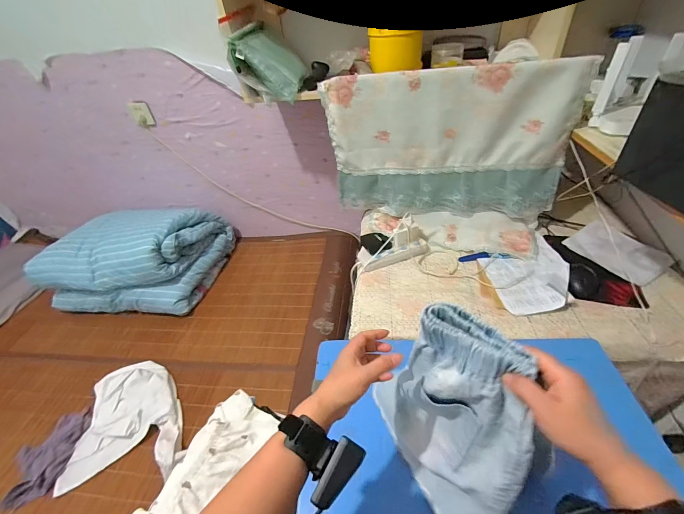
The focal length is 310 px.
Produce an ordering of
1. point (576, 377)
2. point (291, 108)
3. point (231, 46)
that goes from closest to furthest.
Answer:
point (576, 377), point (231, 46), point (291, 108)

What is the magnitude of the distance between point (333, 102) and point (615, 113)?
0.706m

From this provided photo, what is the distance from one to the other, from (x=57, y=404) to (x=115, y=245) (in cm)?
60.2

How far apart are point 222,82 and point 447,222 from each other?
3.298 ft

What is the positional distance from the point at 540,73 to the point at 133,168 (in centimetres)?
176.8

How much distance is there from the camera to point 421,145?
2.986 ft

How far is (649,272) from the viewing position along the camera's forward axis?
2.670ft

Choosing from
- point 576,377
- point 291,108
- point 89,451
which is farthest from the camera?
point 291,108

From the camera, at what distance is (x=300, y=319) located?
1.237 metres

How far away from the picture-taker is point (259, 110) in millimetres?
1252

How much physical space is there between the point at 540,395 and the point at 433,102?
2.524 feet

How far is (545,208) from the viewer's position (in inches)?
36.49

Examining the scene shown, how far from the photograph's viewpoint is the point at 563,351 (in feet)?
2.111

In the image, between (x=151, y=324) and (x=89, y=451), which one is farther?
(x=151, y=324)

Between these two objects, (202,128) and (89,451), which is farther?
(202,128)

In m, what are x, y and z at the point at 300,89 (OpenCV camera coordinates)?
(-0.131, -0.525, 0.969)

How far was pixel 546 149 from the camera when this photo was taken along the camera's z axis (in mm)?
820

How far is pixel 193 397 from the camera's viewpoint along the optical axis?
3.385ft

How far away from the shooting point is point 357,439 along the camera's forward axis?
0.563 meters

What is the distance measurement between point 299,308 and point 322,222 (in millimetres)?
491

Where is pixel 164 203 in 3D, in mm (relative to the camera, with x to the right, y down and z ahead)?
(-1033, -311, 1791)

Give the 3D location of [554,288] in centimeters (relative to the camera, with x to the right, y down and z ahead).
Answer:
(53.5, 7.8, 77.4)
